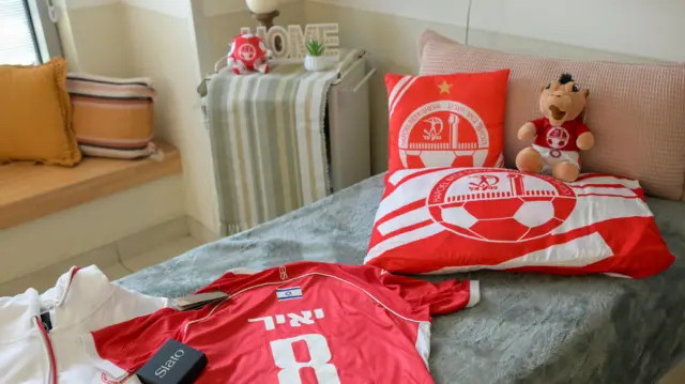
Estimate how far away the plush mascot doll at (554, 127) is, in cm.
164.6
